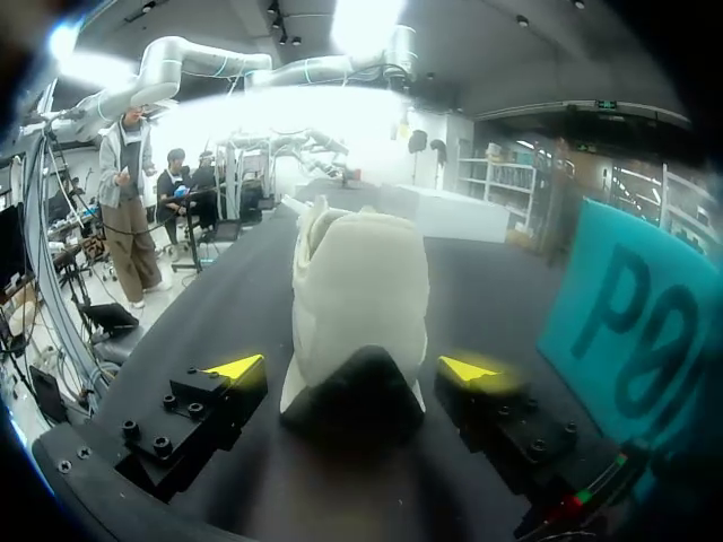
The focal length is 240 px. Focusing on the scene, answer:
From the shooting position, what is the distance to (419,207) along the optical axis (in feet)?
1.70

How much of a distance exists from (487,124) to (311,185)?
464.3 cm

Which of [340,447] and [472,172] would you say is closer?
[340,447]

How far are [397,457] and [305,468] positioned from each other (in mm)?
51

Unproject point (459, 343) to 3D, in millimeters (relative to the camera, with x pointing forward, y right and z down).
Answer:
(200, 98, 65)

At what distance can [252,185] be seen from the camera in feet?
11.08

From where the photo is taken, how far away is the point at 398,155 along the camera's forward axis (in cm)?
427.9

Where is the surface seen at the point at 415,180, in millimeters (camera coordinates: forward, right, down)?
(4610, 1287, -1964)

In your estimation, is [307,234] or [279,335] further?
[279,335]

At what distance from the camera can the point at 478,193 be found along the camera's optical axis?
419.9 centimetres

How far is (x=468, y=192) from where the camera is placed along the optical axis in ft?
15.23

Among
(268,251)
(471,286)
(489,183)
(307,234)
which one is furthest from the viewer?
(489,183)

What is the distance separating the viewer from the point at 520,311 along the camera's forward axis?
0.825 ft

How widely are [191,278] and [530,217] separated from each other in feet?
14.01

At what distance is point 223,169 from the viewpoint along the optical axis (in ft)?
5.97

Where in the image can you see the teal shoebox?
(638, 329)

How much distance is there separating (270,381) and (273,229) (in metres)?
0.44

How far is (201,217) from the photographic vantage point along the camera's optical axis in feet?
7.40
